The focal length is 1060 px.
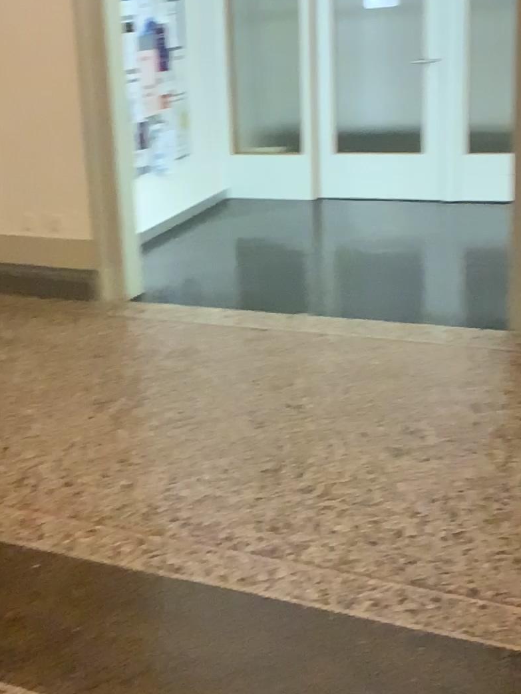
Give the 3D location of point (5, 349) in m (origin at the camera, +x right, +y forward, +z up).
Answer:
(-1.16, 4.77, -0.01)

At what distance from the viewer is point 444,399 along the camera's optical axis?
4057 mm

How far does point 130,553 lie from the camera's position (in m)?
3.02

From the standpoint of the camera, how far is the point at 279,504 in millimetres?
3289

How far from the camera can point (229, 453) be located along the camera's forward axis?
366 cm

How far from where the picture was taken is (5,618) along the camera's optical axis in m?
2.70

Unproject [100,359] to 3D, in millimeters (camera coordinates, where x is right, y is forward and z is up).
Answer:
(-700, 4622, -55)

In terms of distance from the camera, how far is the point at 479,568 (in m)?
2.89

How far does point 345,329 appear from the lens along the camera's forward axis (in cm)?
490

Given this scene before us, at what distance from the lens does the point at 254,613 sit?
272cm

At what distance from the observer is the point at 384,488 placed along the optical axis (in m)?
3.36

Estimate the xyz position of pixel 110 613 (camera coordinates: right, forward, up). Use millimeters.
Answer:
(-382, 2726, -673)
